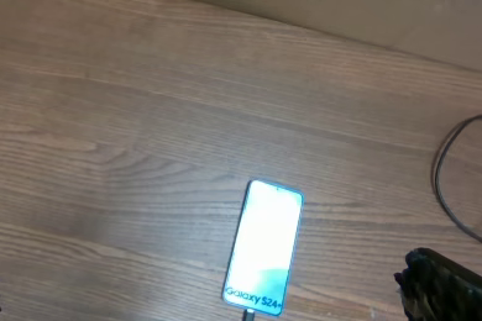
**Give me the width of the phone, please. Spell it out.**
eight centimetres

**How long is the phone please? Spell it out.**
sixteen centimetres

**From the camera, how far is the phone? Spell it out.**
fifty centimetres

